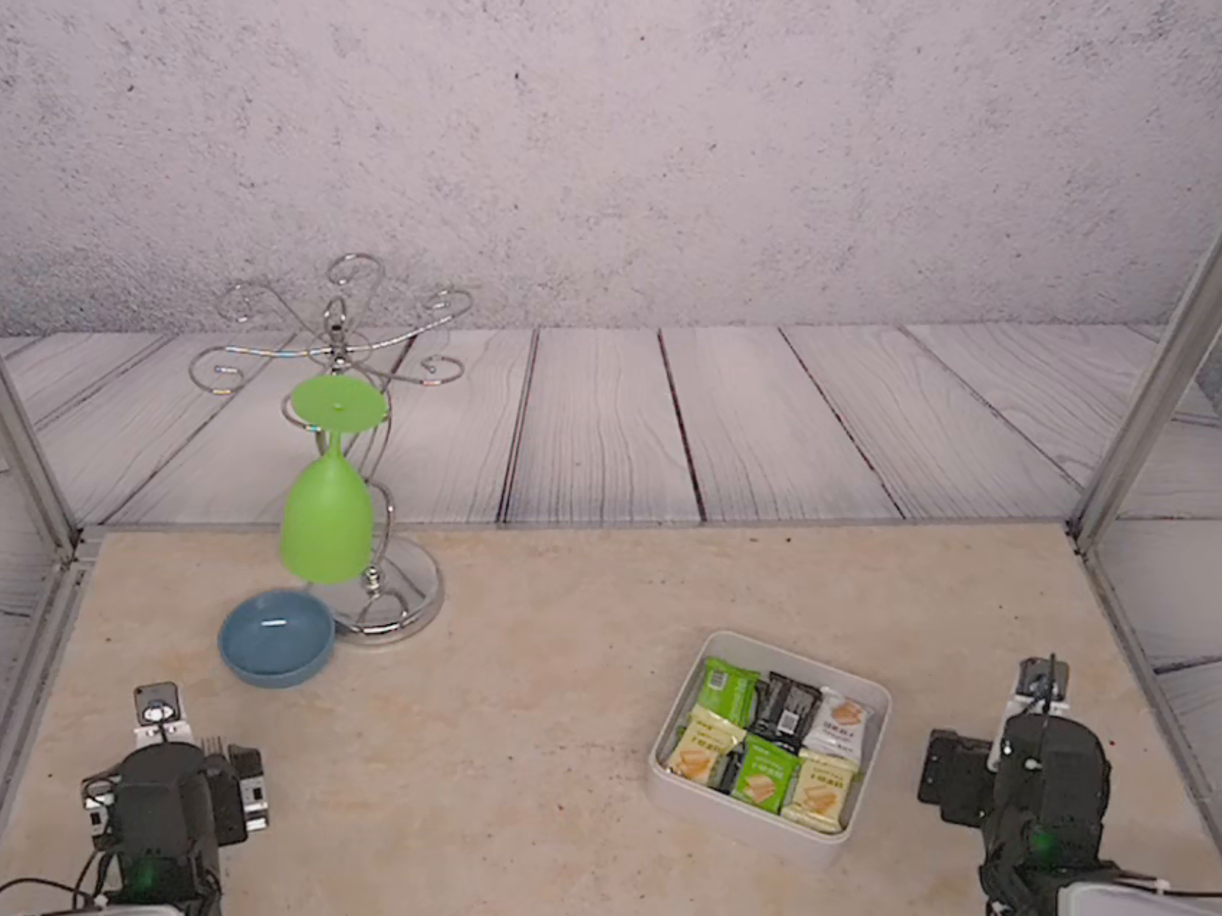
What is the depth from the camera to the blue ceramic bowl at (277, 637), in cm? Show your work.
Edge pixels: (219, 637), (335, 637)
Actual size ≈ 12.4 cm
Size in the image = 335 - 219 = 116 px
Focal length ≈ 1090 px
Distance from the camera = focal length · actual size / size in the image = 1090 · 12.4 / 116 = 116.5 cm
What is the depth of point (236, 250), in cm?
101.7
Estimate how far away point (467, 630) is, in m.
1.15
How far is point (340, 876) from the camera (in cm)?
96.4
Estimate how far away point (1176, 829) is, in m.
1.00
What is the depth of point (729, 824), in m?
0.95
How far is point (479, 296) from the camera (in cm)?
105.4
